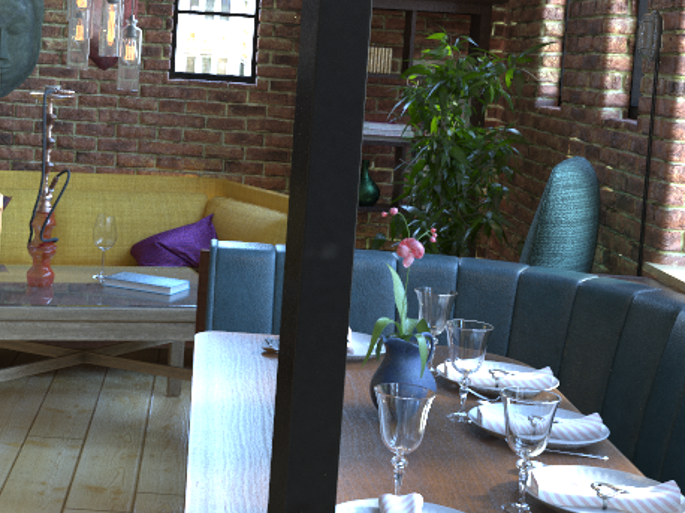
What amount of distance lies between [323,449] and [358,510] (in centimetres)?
187

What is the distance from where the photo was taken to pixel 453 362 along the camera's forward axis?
2.73 meters

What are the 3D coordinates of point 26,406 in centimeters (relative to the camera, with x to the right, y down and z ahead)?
(-118, 56, 490)

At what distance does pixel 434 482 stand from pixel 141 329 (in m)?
2.22

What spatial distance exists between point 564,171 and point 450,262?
1.74ft

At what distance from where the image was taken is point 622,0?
15.3ft

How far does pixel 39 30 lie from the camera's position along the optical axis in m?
5.96

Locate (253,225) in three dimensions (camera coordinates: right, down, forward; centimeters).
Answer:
(-38, -13, 565)

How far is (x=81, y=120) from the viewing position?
6.10m

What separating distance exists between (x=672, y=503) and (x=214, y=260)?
1.74m

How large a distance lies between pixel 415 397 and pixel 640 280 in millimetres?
1889

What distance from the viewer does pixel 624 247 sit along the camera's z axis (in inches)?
172

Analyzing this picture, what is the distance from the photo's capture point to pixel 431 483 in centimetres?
233

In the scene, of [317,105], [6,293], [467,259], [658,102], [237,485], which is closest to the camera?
[317,105]

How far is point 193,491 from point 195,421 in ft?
1.32

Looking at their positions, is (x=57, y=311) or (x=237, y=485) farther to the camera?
(x=57, y=311)

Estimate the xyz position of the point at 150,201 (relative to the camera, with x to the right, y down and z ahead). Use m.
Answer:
(-0.87, -0.25, 5.96)

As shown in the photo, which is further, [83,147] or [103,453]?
[83,147]

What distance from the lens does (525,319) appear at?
3.69m

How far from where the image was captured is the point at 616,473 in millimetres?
2420

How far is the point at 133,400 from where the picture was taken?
511 cm

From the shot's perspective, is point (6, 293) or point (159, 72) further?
point (159, 72)

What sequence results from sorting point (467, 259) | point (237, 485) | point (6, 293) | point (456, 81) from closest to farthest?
point (237, 485)
point (467, 259)
point (6, 293)
point (456, 81)
